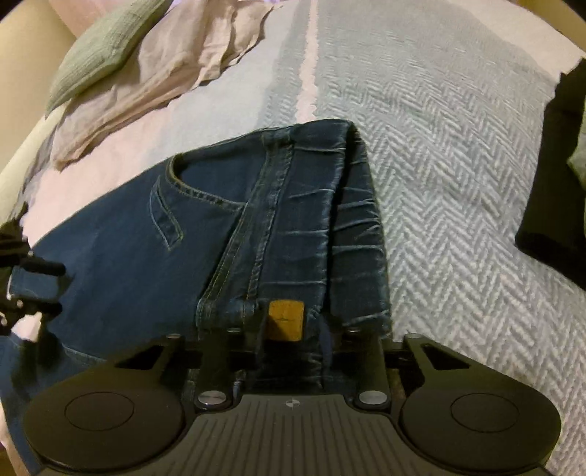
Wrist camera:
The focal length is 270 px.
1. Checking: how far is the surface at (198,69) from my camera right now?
Roughly 43.6 centimetres
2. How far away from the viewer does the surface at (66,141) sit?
Roughly 60.5 centimetres
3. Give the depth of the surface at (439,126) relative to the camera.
Roughly 18.5 centimetres
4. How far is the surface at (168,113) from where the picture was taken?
Roughly 42.6 centimetres
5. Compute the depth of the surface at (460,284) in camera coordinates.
Roughly 13.0 centimetres
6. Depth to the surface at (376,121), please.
Roughly 21.3 centimetres
